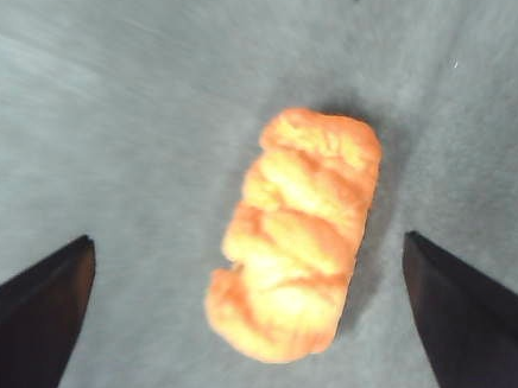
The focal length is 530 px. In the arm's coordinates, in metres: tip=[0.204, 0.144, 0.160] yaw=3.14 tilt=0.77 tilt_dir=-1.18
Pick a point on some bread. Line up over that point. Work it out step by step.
Bread: pixel (296, 231)
Where the gripper would land: (341, 276)
Error right in the image ≈ -0.015 m
Error up in the image ≈ 0.017 m
Image right, in the arm's axes = (cos(yaw), sin(yaw)) = (cos(3.14), sin(3.14)) = (-1.000, 0.002)
Image up, in the arm's axes = (-sin(yaw), cos(yaw)) = (-0.002, -1.000)
Move = error right × image right + error up × image up = -0.015 × (-1.000, 0.002) + 0.017 × (-0.002, -1.000) = (0.015, -0.017) m
Target = tip + move = (0.204, 0.144) + (0.015, -0.017) = (0.219, 0.127) m
Distance to move = √(0.015² + (-0.017)²) = 0.023 m
Lined up to begin with (within 0.02 m)? 0.023 ≥ 0.02, so no
